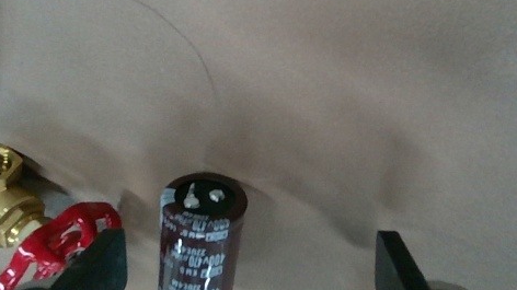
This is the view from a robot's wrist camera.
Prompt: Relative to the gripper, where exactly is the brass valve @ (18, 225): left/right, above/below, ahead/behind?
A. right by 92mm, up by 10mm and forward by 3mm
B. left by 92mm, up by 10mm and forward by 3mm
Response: B

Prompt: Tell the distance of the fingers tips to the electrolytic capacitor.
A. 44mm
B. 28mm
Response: B

